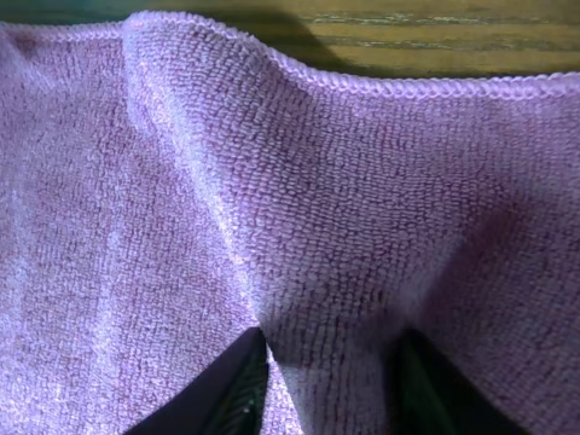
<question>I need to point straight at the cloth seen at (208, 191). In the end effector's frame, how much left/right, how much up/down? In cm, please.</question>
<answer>3.3 cm to the left, then 3.4 cm up.</answer>
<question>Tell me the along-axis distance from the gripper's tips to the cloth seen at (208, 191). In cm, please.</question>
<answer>Approx. 2.5 cm.</answer>
